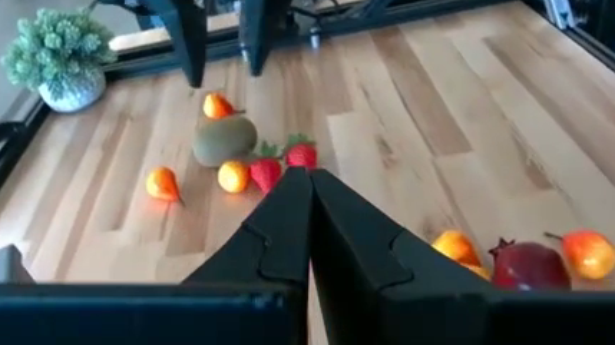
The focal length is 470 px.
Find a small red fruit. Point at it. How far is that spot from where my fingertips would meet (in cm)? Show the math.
Where the fingertips would meet: pixel (308, 197), depth ≈ 11.0 cm
Small red fruit: pixel (267, 165), depth ≈ 46.1 cm
Ahead = object depth - fingertip depth = 46.1 - 11.0 = 35.1 cm
Right of the fingertips ≈ -0.8 cm
Down from the fingertips ≈ 2.9 cm
Straight-line distance = √(ahead² + right² + down²) = √(35.1² + (-0.8)² + 2.9²) = 35.2 cm
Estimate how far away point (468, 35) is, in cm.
63.7
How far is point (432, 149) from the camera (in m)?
0.468
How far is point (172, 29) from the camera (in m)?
0.338
